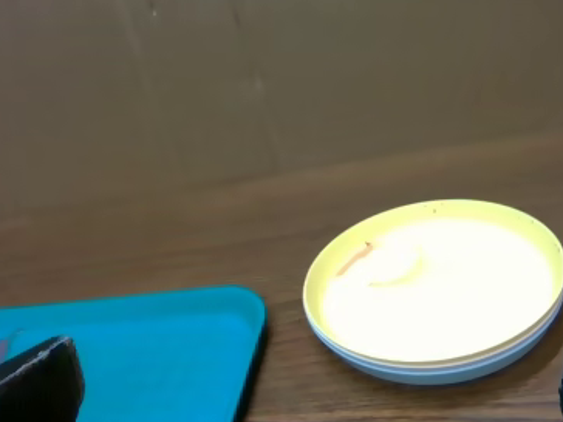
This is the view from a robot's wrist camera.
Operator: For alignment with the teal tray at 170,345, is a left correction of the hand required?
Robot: yes
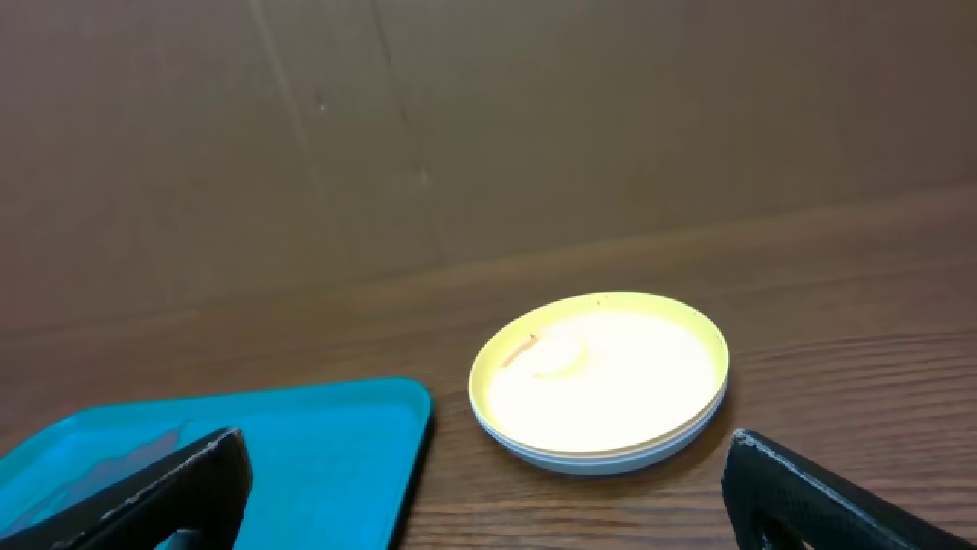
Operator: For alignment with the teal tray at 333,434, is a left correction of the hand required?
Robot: yes
